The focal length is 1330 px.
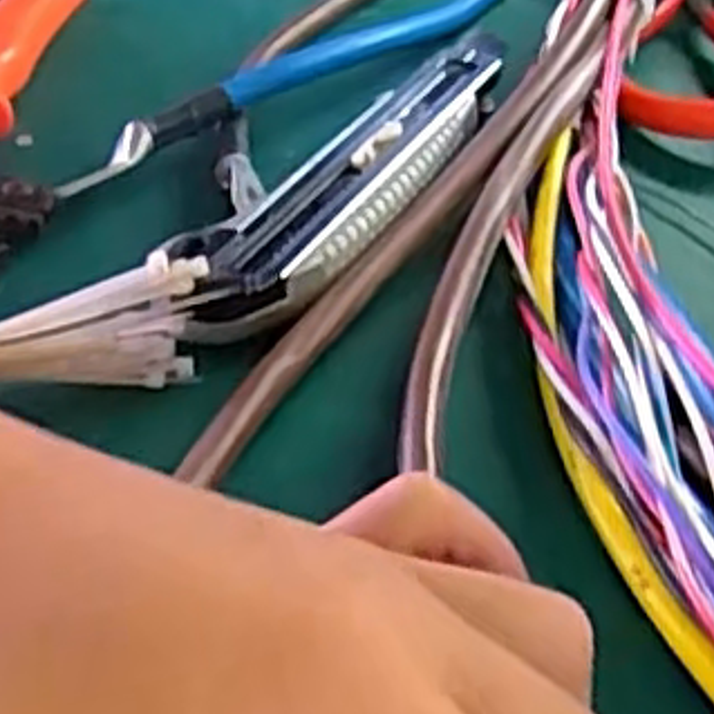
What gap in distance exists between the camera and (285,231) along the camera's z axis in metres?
0.34

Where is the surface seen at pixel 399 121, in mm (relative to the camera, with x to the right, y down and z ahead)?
(13, -69, 388)

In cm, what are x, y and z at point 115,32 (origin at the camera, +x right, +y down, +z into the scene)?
(-9.1, -12.1, 48.8)

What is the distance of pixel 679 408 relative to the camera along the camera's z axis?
29.4 cm

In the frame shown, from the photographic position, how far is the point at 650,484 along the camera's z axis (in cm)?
27.1

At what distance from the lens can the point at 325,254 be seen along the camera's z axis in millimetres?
339

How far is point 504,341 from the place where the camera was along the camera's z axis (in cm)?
32.2

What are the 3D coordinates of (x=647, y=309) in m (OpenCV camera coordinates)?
(0.066, -0.011, 0.304)

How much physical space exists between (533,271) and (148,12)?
0.23 metres

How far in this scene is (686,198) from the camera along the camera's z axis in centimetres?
38.7

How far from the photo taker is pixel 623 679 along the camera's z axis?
0.26 meters

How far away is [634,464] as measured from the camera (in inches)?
10.83

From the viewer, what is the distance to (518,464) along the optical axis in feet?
0.97

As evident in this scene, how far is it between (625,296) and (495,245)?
0.156 feet
